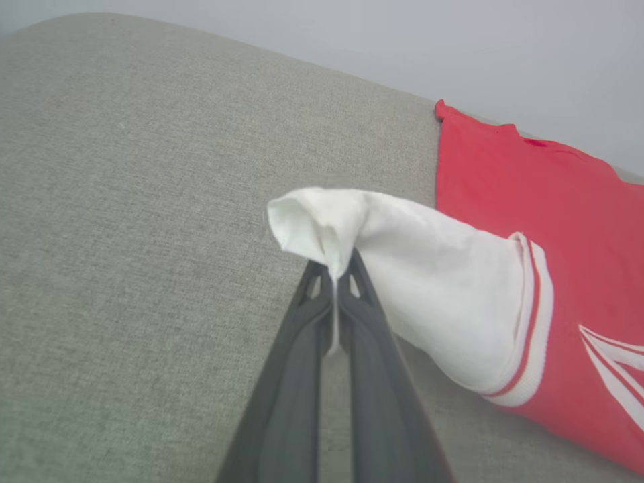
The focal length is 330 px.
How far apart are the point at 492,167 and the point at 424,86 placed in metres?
0.332

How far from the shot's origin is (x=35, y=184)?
189 millimetres

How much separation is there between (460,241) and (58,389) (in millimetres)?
171

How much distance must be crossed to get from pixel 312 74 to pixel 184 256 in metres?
0.291

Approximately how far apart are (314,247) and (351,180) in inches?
6.44

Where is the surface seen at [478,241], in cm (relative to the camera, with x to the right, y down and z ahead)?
(6.3, 0.0, 12.7)

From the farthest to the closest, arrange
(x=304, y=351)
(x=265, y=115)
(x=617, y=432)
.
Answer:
(x=265, y=115), (x=617, y=432), (x=304, y=351)

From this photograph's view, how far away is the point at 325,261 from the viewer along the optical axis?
3.49 inches

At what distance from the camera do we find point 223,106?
276 millimetres

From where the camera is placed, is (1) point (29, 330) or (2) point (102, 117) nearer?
(1) point (29, 330)

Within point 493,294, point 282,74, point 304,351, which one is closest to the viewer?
point 304,351

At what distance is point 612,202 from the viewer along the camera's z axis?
0.313 m

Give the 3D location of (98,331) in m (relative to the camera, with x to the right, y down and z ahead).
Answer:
(-0.100, 0.040, 0.152)

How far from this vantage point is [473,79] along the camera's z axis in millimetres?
546

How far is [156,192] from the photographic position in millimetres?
201

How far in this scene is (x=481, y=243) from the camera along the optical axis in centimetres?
12.8

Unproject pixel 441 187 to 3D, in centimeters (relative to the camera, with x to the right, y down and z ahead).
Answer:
(9.8, -4.5, 26.2)

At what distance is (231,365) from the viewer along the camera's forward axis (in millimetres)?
155

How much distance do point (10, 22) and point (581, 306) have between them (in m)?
0.953

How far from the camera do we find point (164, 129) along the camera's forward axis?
0.240m

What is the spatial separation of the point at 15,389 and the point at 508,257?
0.688 feet

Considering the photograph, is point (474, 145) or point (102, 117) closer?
point (102, 117)

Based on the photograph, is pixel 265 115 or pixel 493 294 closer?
pixel 493 294
